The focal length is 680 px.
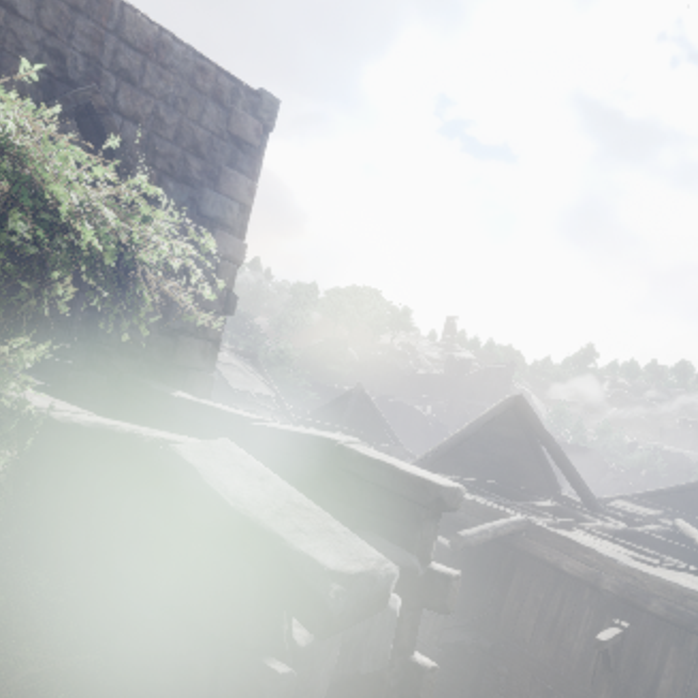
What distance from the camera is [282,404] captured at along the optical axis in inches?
1391

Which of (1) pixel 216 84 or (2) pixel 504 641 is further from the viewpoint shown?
(2) pixel 504 641

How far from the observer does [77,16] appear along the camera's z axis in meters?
7.80

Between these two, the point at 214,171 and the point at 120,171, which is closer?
the point at 120,171

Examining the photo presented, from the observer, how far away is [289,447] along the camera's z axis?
23.0ft

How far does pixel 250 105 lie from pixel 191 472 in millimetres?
8056

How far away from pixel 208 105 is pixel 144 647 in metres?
7.94

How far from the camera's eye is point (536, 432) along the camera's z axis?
2367cm

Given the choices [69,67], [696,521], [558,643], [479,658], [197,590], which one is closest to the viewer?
[197,590]

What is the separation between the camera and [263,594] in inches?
115

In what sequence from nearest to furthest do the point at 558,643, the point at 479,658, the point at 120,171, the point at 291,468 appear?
the point at 291,468
the point at 120,171
the point at 558,643
the point at 479,658

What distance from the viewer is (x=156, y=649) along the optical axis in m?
3.13

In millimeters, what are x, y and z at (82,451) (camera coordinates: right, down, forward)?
(-1525, 590, 3755)

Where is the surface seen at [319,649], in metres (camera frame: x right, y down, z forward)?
(-0.16, 1.53, 3.38)

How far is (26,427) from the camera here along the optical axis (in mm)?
4126

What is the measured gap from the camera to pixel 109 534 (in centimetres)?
355

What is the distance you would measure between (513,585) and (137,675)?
1541cm

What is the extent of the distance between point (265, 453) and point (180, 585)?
162 inches

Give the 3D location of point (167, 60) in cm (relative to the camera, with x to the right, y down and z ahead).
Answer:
(-237, -368, 883)

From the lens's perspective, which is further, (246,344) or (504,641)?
(246,344)

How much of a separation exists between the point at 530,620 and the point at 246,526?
15.5m

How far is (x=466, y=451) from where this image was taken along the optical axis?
905 inches

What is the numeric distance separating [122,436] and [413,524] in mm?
3282
